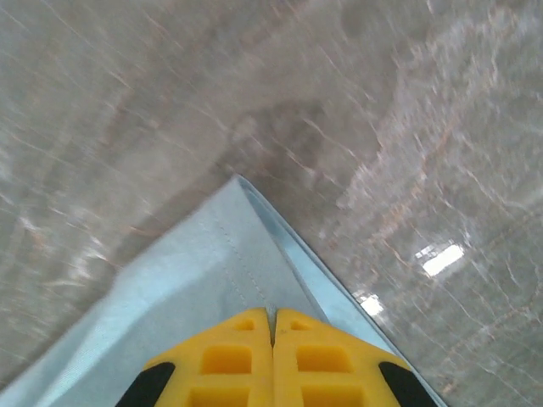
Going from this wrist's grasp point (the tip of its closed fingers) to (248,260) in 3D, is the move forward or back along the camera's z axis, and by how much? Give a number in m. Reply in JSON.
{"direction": "forward", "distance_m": 0.039}

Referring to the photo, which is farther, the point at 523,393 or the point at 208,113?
the point at 523,393

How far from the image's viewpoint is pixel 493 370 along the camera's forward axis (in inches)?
6.10

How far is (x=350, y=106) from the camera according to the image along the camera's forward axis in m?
0.132

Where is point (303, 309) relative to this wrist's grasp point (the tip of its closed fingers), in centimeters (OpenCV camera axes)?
(1.0, 0.6, 3.2)

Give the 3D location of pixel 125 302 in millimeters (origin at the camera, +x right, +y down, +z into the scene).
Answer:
(-69, 47, 152)

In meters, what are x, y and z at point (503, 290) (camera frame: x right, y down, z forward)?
(0.102, 0.040, 0.146)

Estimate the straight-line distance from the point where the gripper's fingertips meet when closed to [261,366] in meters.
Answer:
0.031

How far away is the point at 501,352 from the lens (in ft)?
0.501

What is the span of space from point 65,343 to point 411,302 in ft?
0.543

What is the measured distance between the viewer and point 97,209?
0.145 meters

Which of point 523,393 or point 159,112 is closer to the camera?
point 159,112

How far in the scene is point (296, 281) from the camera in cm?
12.7

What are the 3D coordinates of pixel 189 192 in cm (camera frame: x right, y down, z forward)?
(-3.6, -0.3, 14.2)

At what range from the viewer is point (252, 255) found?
0.131 metres

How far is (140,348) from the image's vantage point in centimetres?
15.3

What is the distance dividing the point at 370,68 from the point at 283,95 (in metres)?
0.035

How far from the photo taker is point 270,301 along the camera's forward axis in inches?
4.93

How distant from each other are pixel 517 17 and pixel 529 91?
1.10 inches

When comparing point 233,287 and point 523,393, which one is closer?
point 233,287

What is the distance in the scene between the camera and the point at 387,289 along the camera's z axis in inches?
5.83

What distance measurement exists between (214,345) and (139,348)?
10.4cm

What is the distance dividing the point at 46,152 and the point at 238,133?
8.3 cm

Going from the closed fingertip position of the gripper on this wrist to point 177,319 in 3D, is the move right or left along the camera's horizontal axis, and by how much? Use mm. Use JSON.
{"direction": "left", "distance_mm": 43}

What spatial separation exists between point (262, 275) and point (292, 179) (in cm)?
4.1
